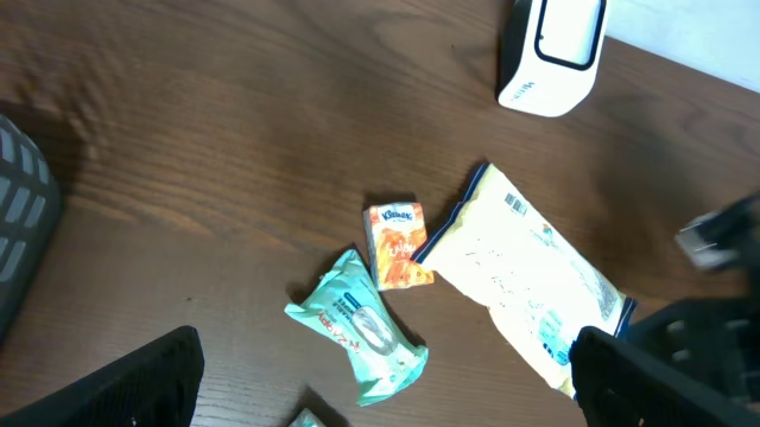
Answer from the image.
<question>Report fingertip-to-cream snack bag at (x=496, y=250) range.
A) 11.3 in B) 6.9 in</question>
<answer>A</answer>
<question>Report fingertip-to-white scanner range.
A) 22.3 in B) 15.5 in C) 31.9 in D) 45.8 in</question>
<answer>B</answer>
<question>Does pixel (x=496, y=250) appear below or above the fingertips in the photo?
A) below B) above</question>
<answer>B</answer>
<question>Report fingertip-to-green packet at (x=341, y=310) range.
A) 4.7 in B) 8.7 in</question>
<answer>B</answer>
